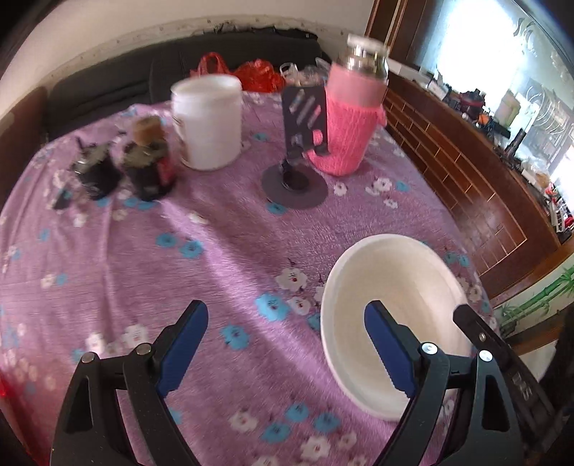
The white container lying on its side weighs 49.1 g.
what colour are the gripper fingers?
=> black
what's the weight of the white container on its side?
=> 49.1 g
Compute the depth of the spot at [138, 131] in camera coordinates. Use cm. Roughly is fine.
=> 16
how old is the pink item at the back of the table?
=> Can't tell its age from a photo.
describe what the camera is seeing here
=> A black gripper reaches over a flower-patterned purple cloth toward a white container lying on its side, with a pink item, a black stand, a white canister and small dark items further back.
